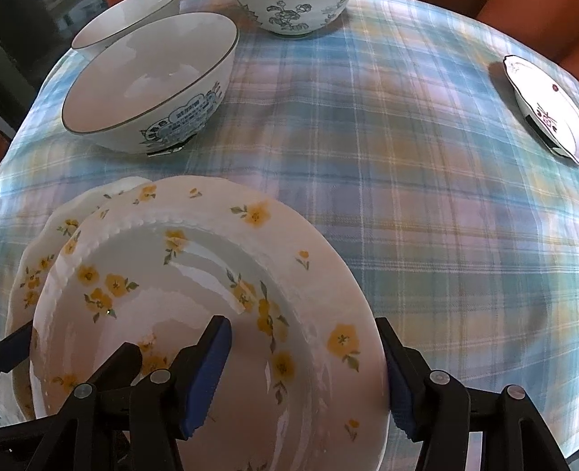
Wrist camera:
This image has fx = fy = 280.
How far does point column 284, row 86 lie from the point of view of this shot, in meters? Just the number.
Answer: 0.210
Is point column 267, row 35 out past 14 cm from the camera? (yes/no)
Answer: Yes
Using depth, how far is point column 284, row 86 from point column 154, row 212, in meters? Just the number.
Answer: 0.155
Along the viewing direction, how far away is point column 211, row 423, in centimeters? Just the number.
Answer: 10.2
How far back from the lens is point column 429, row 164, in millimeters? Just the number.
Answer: 185
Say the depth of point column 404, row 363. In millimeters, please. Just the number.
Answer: 78
